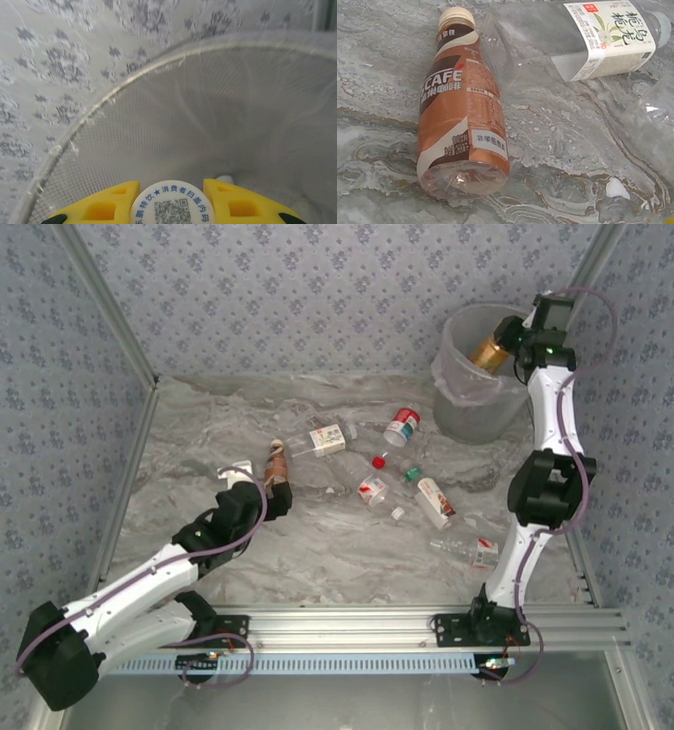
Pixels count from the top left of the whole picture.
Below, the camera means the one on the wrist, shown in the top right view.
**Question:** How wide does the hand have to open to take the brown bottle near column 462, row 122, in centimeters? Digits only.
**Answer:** 5.6

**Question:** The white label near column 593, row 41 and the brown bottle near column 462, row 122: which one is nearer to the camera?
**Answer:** brown bottle

